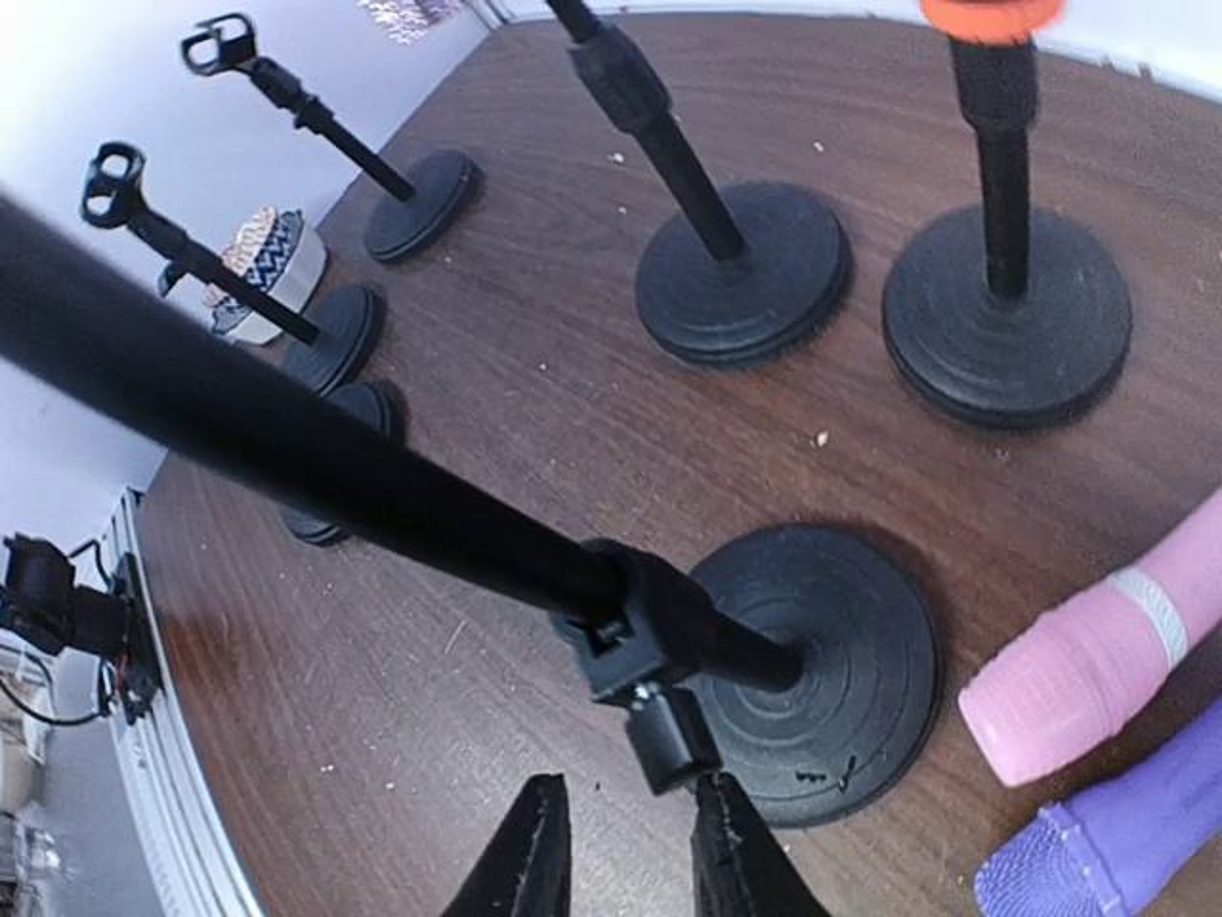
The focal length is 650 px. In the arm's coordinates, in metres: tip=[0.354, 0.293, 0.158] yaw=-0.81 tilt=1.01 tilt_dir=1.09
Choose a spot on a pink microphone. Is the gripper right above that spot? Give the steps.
Pink microphone: at (1058, 692)
Where the gripper would land: (803, 784)
Error right in the picture: about 0.084 m
Error up in the picture: about 0.014 m
Picture right, in the arm's axes = (cos(yaw), sin(yaw)) = (cos(-0.81), sin(-0.81)) = (0.689, -0.724)
Picture up, in the arm's axes = (-sin(yaw), cos(yaw)) = (0.724, 0.689)
Move = error right * picture right + error up * picture up = 0.084 * (0.689, -0.724) + 0.014 * (0.724, 0.689) = (0.068, -0.051) m
New position = tip + move = (0.354, 0.293) + (0.068, -0.051) = (0.422, 0.242) m
Length of the move = sqrt(0.068^2 + (-0.051)^2) = 0.085 m
Lined up (within 0.02 m)? 0.085 >= 0.02, so no
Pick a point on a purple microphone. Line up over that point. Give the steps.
Purple microphone: at (1096, 854)
Where the gripper would land: (803, 784)
Error right in the picture: about 0.089 m
Error up in the picture: about -0.035 m
Picture right, in the arm's axes = (cos(yaw), sin(yaw)) = (cos(-0.81), sin(-0.81)) = (0.689, -0.724)
Picture up, in the arm's axes = (-sin(yaw), cos(yaw)) = (0.724, 0.689)
Move = error right * picture right + error up * picture up = 0.089 * (0.689, -0.724) + (-0.035) * (0.724, 0.689) = (0.036, -0.089) m
New position = tip + move = (0.354, 0.293) + (0.036, -0.089) = (0.390, 0.204) m
Length of the move = sqrt(0.036^2 + (-0.089)^2) = 0.096 m
Lined up already (within 0.02 m)? 0.096 >= 0.02, so no
